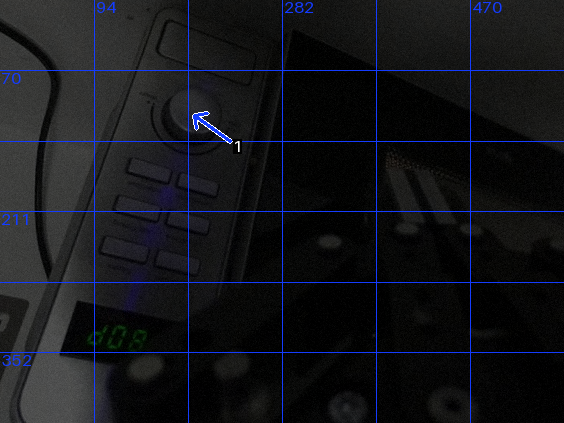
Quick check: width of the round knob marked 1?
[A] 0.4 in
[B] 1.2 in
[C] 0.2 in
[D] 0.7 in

[B]

